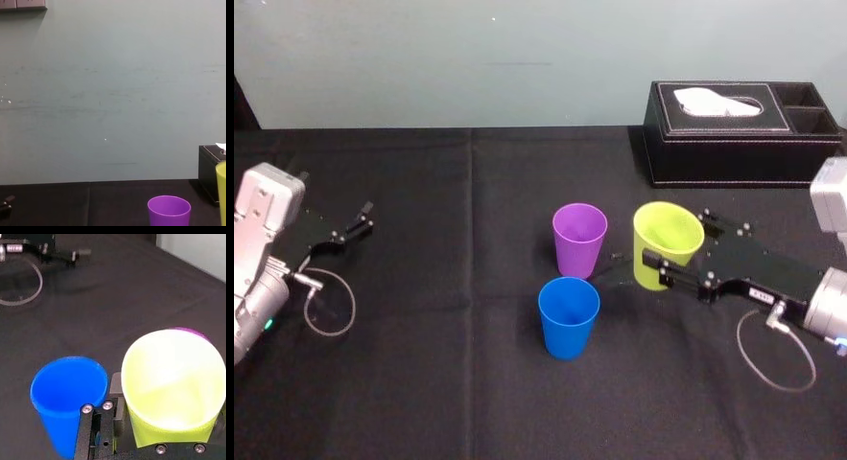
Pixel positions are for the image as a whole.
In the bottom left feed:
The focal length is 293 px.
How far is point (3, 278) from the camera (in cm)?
54.5
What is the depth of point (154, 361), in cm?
18.2
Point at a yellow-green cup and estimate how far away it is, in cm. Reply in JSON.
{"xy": [173, 381], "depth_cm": 18.9}
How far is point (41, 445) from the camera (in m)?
0.28
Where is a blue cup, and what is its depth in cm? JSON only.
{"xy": [66, 395], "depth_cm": 28.7}
